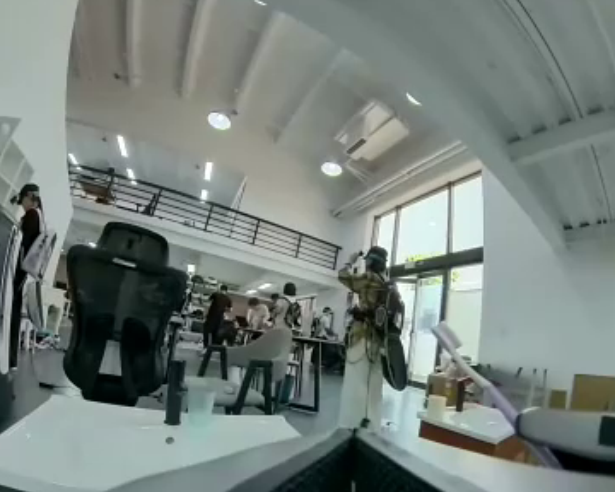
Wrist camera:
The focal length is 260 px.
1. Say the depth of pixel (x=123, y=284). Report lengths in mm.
I'd estimate 989 millimeters.
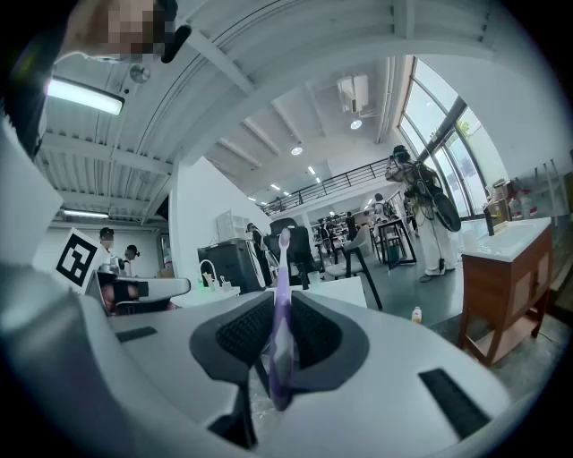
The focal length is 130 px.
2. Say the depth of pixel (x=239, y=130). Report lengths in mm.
I'd estimate 4604 millimeters.
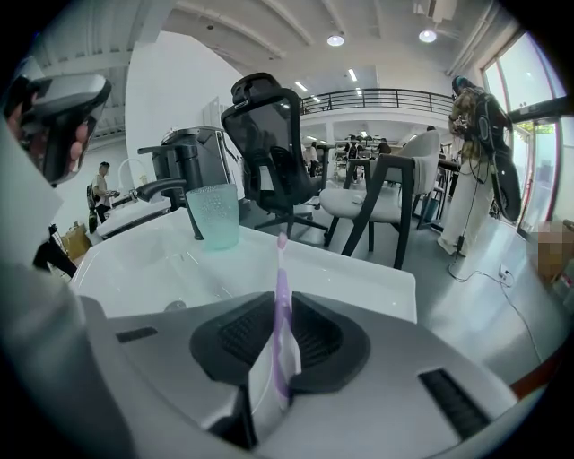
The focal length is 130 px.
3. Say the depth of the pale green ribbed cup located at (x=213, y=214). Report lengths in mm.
I'd estimate 182 millimeters.
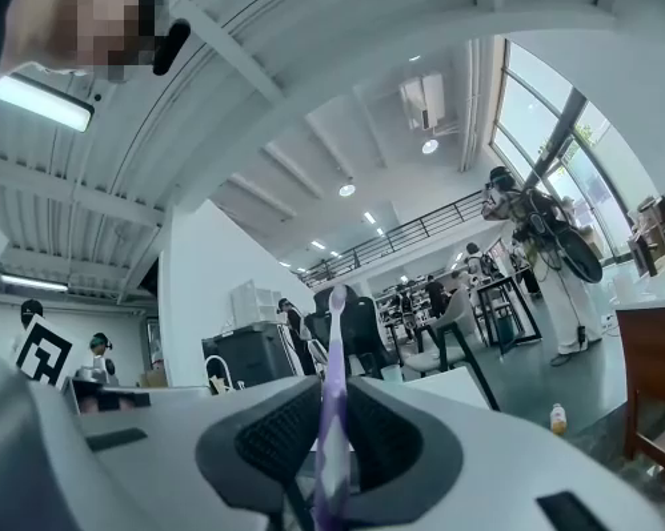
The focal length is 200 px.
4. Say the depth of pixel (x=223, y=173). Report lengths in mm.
I'd estimate 1604 millimeters.
